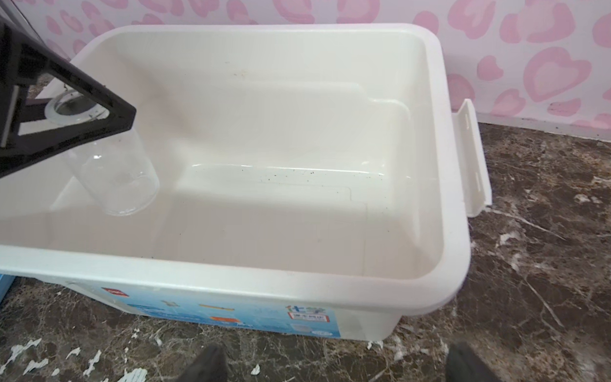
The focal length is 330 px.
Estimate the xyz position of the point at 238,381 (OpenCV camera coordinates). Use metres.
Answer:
(-0.058, 0.157, 0.304)

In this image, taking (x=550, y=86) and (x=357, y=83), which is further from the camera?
(x=550, y=86)

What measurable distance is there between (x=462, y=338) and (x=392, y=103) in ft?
0.715

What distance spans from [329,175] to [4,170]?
29.6 cm

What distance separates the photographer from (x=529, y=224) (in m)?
0.341

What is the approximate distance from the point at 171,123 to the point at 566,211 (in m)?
0.460

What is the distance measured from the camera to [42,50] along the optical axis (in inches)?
6.12

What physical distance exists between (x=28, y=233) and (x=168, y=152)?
6.65 inches

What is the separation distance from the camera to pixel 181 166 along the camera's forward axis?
438 millimetres

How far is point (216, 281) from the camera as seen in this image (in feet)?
0.551

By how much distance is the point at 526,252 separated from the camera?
1.067 ft

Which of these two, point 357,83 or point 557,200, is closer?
point 357,83

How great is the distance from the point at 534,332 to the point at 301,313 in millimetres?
221

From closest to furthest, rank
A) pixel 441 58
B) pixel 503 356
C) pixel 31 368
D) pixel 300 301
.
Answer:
pixel 300 301
pixel 441 58
pixel 503 356
pixel 31 368

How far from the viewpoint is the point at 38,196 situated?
27.6cm

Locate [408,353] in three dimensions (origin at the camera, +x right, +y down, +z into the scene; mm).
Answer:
(94, 136, 294)

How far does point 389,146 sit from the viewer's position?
359 millimetres

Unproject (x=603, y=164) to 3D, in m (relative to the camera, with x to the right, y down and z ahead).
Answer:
(0.366, -0.030, 0.369)

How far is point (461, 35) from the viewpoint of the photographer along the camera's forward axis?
1.298 ft

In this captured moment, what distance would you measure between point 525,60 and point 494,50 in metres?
0.042

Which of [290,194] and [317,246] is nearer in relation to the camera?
[317,246]

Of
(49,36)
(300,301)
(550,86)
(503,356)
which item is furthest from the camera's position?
(49,36)

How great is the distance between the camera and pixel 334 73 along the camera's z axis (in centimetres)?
31.4
